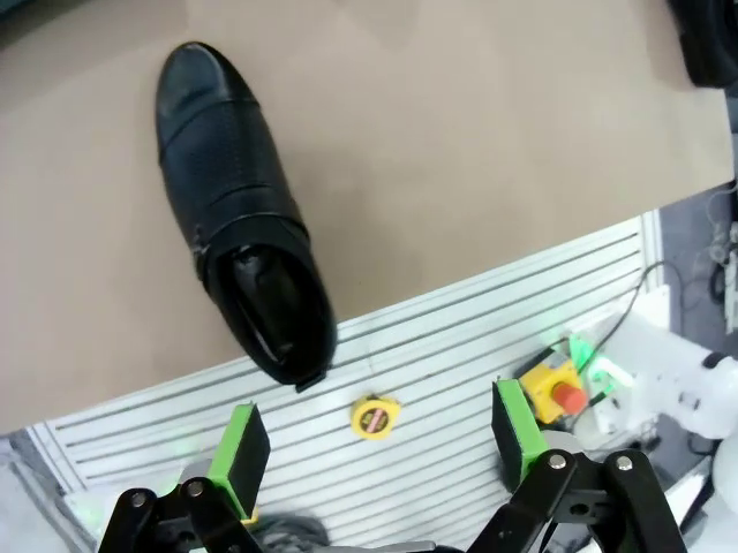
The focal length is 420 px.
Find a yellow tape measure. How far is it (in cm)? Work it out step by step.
Location: (371, 416)
Endpoints: (351, 417), (397, 417)
Size in the image = 397 - 351 = 46 px
True size ≈ 6.1 cm
Depth = focal length × true size / size in the image = 420 × 6.1 / 46 = 55.7 cm
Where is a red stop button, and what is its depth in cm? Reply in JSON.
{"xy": [557, 392], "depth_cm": 52.5}
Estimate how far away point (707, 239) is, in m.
1.667
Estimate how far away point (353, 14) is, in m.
0.306
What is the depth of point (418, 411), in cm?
56.6
